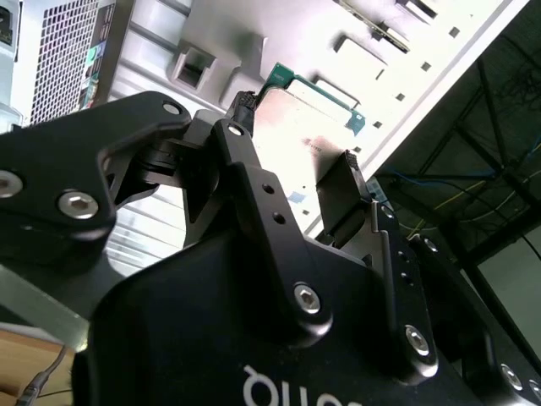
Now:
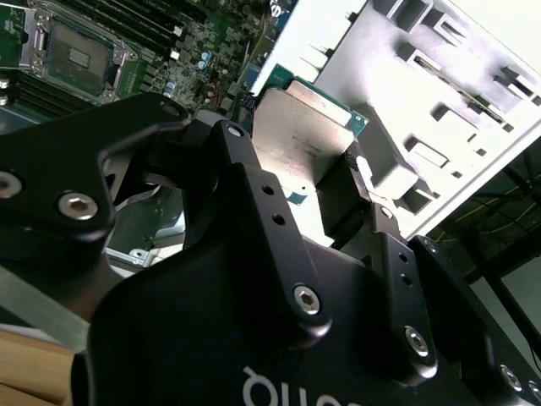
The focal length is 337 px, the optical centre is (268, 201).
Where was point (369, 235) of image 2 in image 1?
on the gripper
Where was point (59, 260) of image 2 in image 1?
on the gripper
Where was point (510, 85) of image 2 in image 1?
[411, 3]
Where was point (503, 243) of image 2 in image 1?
[484, 232]
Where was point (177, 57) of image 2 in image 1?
out of view
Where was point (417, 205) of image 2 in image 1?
hidden
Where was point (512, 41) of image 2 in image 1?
out of view
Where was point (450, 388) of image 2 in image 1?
on the gripper
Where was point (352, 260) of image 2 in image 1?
on the gripper
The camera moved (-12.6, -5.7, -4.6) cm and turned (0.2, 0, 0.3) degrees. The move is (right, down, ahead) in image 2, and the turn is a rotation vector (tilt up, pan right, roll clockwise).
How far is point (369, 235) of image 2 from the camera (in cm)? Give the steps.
Match in image 1: it moves with the camera, so can't triangulate
Depth ≈ 11.5 cm
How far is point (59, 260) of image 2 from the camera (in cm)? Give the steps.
Match in image 1: it moves with the camera, so can't triangulate
Depth ≈ 6.2 cm
